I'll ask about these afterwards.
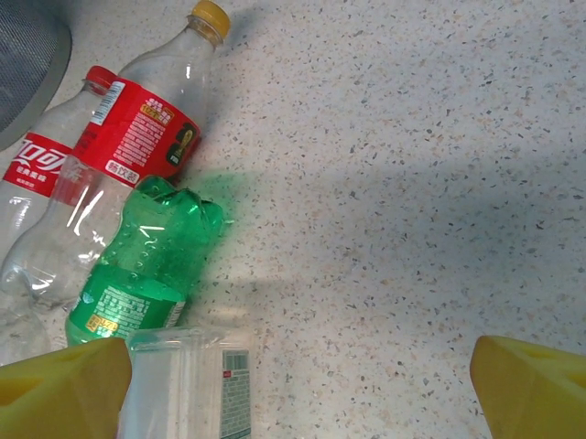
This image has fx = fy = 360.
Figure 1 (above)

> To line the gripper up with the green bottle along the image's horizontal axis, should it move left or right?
Left.
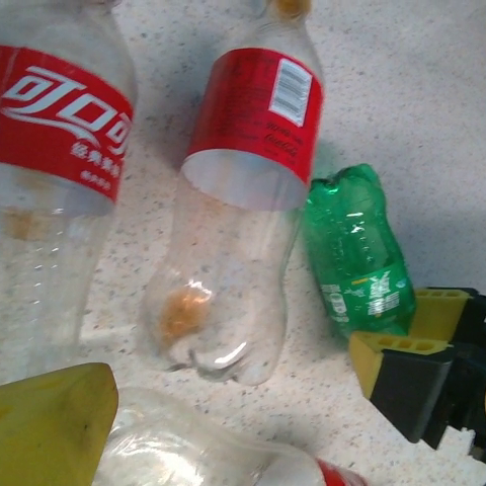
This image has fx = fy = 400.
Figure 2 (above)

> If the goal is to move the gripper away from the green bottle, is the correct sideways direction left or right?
Left.
